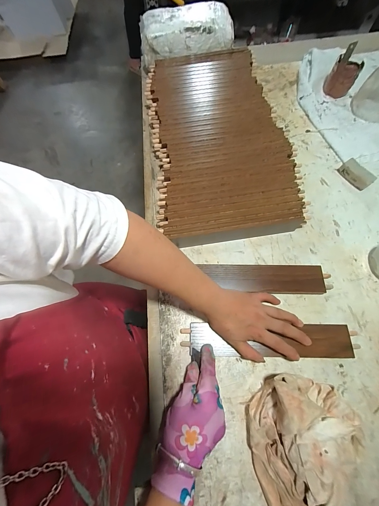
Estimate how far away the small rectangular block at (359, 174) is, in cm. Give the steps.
Endpoints: (342, 163), (369, 185)
Actual span ≈ 7.4 cm
Span in pixels = √((369 - 342)² + (185 - 163)²) = 35 px
Focal length ≈ 220 px
Distance = focal length × actual span / span in pixels = 220 × 7.4 / 35 = 46.5 cm
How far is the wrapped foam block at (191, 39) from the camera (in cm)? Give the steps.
Endpoints: (141, 43), (232, 21)
Actual span ≈ 25.0 cm
Span in pixels = √((232 - 141)² + (43 - 21)²) = 94 px
Distance = focal length × actual span / span in pixels = 220 × 25.0 / 94 = 58.5 cm
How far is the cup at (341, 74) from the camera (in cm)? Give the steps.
Endpoints: (351, 61), (330, 97)
Actual span ≈ 10.7 cm
Span in pixels = √((351 - 330)² + (97 - 61)²) = 42 px
Distance = focal length × actual span / span in pixels = 220 × 10.7 / 42 = 56.0 cm
